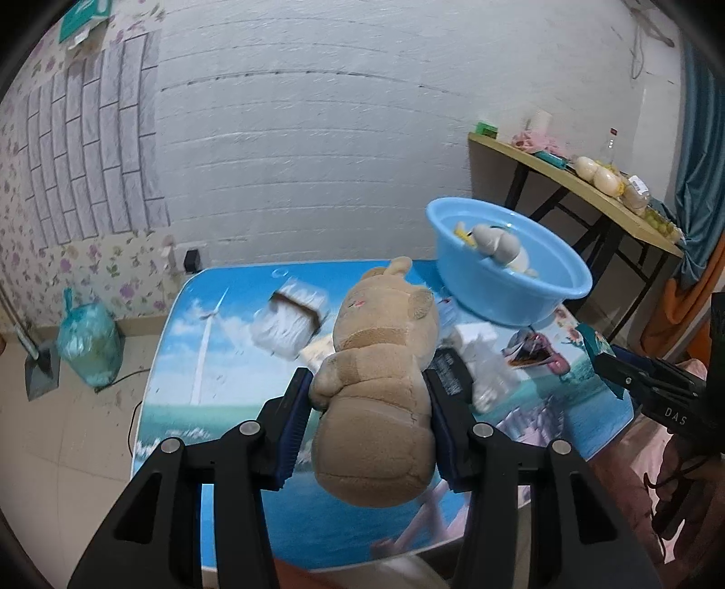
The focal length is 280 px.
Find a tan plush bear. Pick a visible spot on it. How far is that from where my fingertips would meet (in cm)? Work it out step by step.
Where the fingertips would meet: pixel (363, 375), depth ≈ 13.1 cm
Tan plush bear: pixel (376, 399), depth ≈ 8.8 cm
Ahead = object depth - fingertip depth = 8.8 - 13.1 = -4.3 cm
Right of the fingertips ≈ 0.4 cm
Down from the fingertips ≈ -0.3 cm
Distance = √(ahead² + right² + down²) = √((-4.3)² + 0.4² + (-0.3)²) = 4.3 cm
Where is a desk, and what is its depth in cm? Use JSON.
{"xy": [190, 363], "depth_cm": 23.1}
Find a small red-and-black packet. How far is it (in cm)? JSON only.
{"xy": [535, 354], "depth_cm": 26.6}
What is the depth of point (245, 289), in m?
0.326
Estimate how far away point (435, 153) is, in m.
0.722
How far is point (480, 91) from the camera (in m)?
0.595
